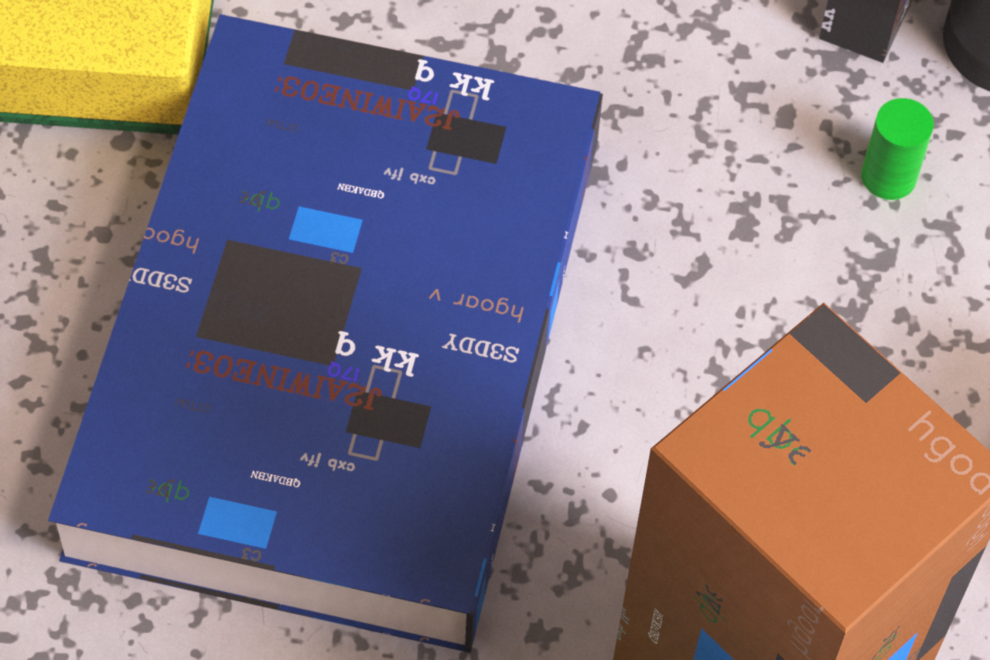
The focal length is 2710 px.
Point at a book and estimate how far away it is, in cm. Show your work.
Location: (333, 334)
Endpoints: (255, 604), (392, 50)
Size in pixels = √((392 - 255)² + (604 - 50)²) = 571 px
Actual size ≈ 21.0 cm
Depth = focal length × actual size / size in pixels = 2710 × 21.0 / 571 = 99.7 cm
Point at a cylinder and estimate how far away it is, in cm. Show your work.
Location: (897, 148)
Endpoints: (870, 140), (923, 157)
Size in pixels = √((923 - 870)² + (157 - 140)²) = 56 px
Actual size ≈ 2.0 cm
Depth = focal length × actual size / size in pixels = 2710 × 2.0 / 56 = 96.8 cm
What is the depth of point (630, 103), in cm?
101.3
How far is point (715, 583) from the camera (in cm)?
74.9
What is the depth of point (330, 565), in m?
0.88
